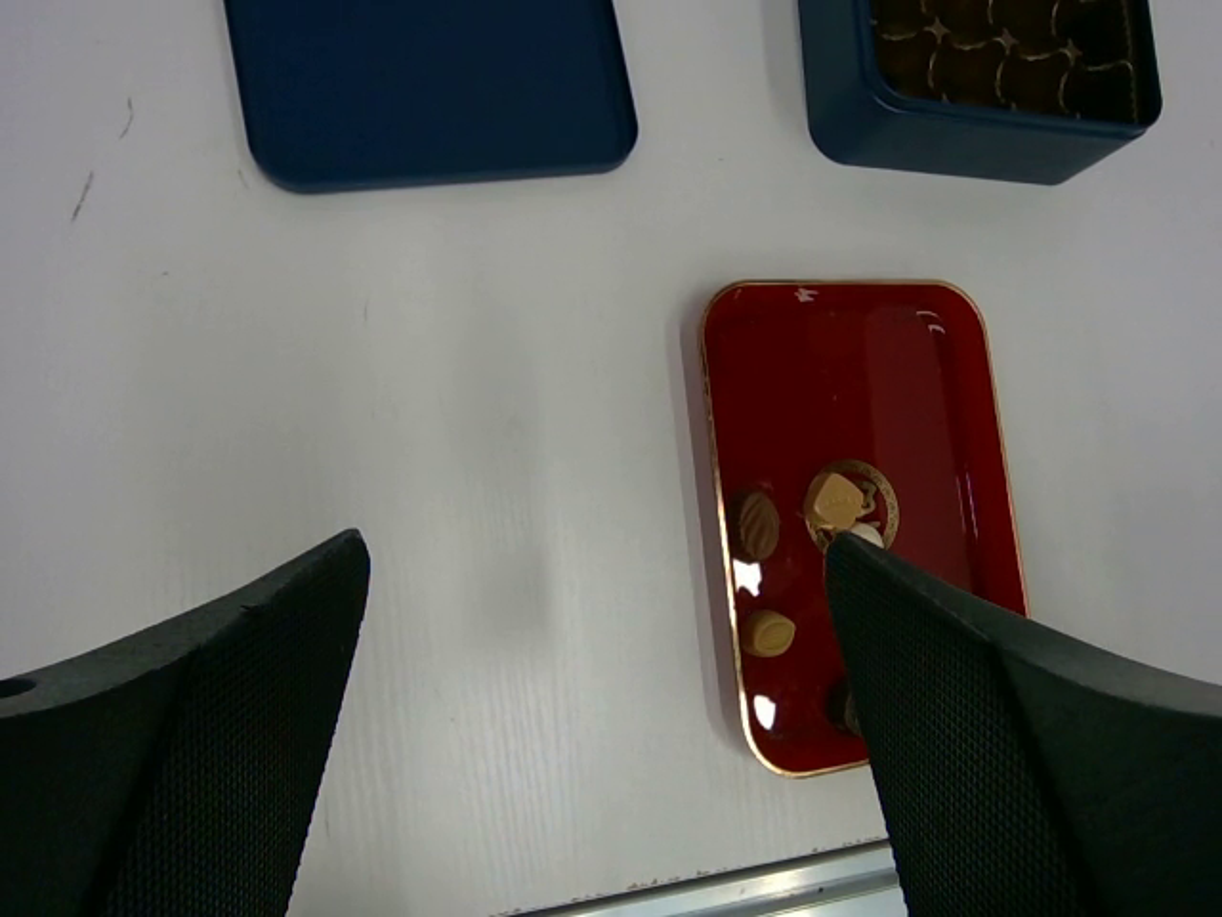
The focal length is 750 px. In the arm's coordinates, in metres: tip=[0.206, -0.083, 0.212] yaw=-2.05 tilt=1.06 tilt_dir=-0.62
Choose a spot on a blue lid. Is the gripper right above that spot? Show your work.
Blue lid: pixel (367, 94)
Where the gripper would land: (497, 573)
Error right in the picture ≈ -0.068 m
Error up in the picture ≈ 0.224 m
Picture right, in the arm's axes = (cos(yaw), sin(yaw)) = (cos(-2.05), sin(-2.05)) = (-0.461, -0.887)
Picture up, in the arm's axes = (-sin(yaw), cos(yaw)) = (0.887, -0.461)
Move = error right × picture right + error up × picture up = -0.068 × (-0.461, -0.887) + 0.224 × (0.887, -0.461) = (0.230, -0.043) m
Target = tip + move = (0.206, -0.083) + (0.230, -0.043) = (0.436, -0.126) m
Length of the move = √(0.230² + (-0.043)²) = 0.234 m
Lined up (within 0.02 m)? 0.234 ≥ 0.02, so no
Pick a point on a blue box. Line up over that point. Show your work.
Blue box: pixel (875, 125)
Where the gripper would land: (497, 573)
Error right in the picture ≈ 0.183 m
Error up in the picture ≈ 0.226 m
Picture right, in the arm's axes = (cos(yaw), sin(yaw)) = (cos(-2.05), sin(-2.05)) = (-0.461, -0.887)
Picture up, in the arm's axes = (-sin(yaw), cos(yaw)) = (0.887, -0.461)
Move = error right × picture right + error up × picture up = 0.183 × (-0.461, -0.887) + 0.226 × (0.887, -0.461) = (0.116, -0.267) m
Target = tip + move = (0.206, -0.083) + (0.116, -0.267) = (0.322, -0.350) m
Length of the move = √(0.116² + (-0.267)²) = 0.291 m
Lined up to begin with (within 0.02 m)? 0.291 ≥ 0.02, so no
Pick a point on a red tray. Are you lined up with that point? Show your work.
Red tray: pixel (860, 381)
Where the gripper would land: (497, 573)
Error right in the picture ≈ 0.189 m
Error up in the picture ≈ 0.102 m
Picture right, in the arm's axes = (cos(yaw), sin(yaw)) = (cos(-2.05), sin(-2.05)) = (-0.461, -0.887)
Picture up, in the arm's axes = (-sin(yaw), cos(yaw)) = (0.887, -0.461)
Move = error right × picture right + error up × picture up = 0.189 × (-0.461, -0.887) + 0.102 × (0.887, -0.461) = (0.003, -0.215) m
Target = tip + move = (0.206, -0.083) + (0.003, -0.215) = (0.209, -0.298) m
Length of the move = √(0.003² + (-0.215)²) = 0.215 m
Lined up (within 0.02 m)? 0.215 ≥ 0.02, so no
